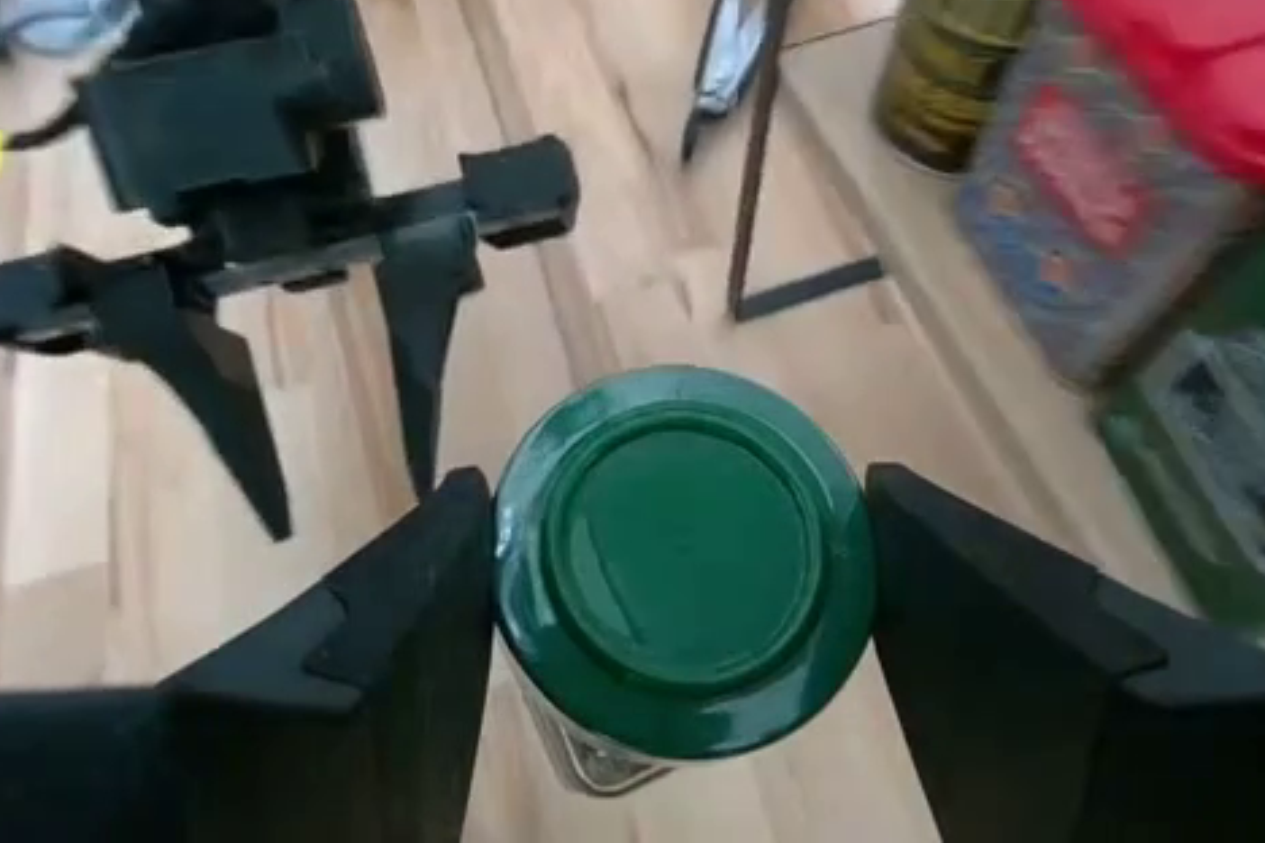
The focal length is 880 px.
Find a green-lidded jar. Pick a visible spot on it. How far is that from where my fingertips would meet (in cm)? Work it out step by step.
Where the fingertips would meet: pixel (687, 508), depth ≈ 10.9 cm
Green-lidded jar: pixel (679, 544), depth ≈ 9.7 cm
Forward = object depth − fingertip depth = 9.7 − 10.9 = -1.2 cm
Right of the fingertips ≈ -0.2 cm
Down from the fingertips ≈ 0.2 cm
Total distance = √(forward² + right² + down²) = √((-1.2)² + (-0.2)² + 0.2²) = 1.2 cm
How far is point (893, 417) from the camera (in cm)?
37.4
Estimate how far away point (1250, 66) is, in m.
0.152
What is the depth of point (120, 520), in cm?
36.8
